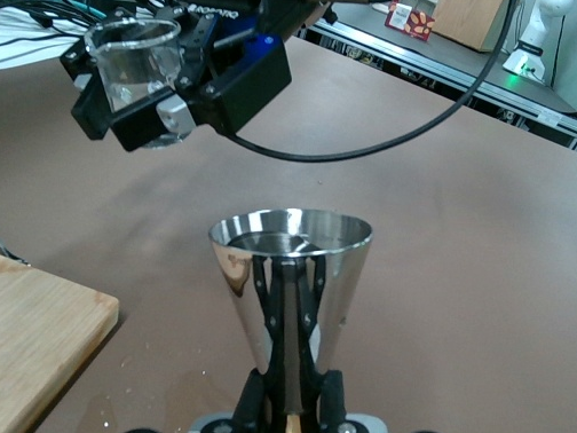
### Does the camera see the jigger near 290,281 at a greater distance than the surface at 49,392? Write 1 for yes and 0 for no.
0

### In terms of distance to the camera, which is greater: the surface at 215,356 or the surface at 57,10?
the surface at 57,10

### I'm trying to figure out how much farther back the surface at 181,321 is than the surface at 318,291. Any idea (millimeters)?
around 178 mm

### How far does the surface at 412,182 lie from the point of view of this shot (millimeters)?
around 603 mm

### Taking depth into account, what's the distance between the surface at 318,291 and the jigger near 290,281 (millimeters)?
around 9 mm

